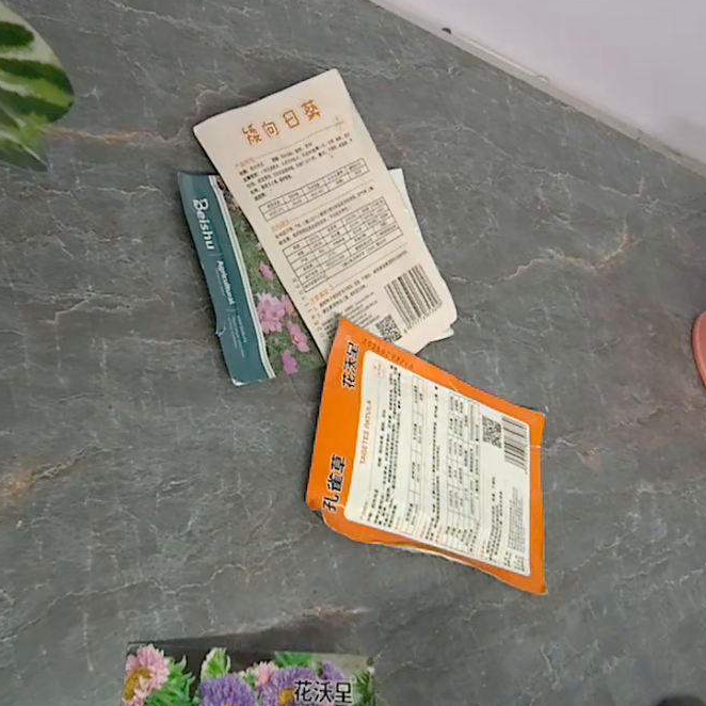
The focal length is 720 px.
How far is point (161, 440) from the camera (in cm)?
34.9
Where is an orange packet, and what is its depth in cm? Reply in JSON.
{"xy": [423, 475], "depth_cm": 41.9}
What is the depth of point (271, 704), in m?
0.323
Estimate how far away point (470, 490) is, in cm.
43.5
